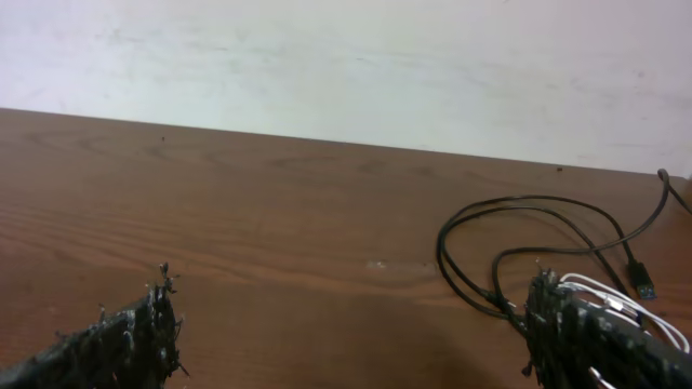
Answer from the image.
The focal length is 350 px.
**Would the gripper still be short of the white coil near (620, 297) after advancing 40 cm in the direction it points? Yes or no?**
No.

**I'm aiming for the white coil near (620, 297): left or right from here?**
Right.

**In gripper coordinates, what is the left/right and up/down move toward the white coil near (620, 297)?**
Right 26.5 cm; down 15.9 cm.

